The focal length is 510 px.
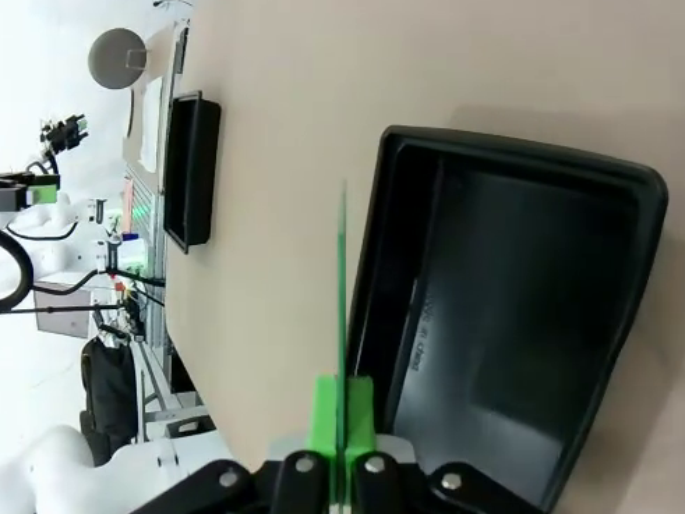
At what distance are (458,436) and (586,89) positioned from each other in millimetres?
166

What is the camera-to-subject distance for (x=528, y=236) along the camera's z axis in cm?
19.5

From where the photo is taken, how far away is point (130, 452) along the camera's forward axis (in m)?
0.72

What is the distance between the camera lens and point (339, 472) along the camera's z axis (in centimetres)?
11.2

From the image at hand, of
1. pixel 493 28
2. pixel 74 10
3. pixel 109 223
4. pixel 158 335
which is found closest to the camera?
pixel 493 28

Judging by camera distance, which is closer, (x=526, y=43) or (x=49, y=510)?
(x=526, y=43)

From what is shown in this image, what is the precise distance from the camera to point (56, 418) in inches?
109.38

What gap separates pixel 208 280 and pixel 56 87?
2.89m

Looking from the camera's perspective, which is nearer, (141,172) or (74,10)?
(141,172)

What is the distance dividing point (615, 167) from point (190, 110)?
1.956ft

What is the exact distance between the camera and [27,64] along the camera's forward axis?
2552mm

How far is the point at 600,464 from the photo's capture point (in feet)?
0.53

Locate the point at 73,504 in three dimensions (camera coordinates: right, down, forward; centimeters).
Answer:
(-39.7, 36.4, 59.8)

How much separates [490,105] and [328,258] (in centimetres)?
16.2

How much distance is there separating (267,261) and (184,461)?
492 millimetres

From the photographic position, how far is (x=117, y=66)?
1.73 meters

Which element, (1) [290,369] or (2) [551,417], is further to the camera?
(1) [290,369]

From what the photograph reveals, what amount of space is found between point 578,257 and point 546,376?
0.05m

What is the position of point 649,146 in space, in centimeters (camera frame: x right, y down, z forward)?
(10.6, -3.9, 14.7)

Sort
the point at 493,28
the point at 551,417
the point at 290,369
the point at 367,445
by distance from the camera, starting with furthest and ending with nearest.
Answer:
the point at 290,369 → the point at 493,28 → the point at 551,417 → the point at 367,445

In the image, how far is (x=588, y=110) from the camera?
0.551 ft

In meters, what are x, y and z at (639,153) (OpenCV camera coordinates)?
(0.104, -0.037, 0.151)

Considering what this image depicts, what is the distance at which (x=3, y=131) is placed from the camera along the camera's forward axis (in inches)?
101.72
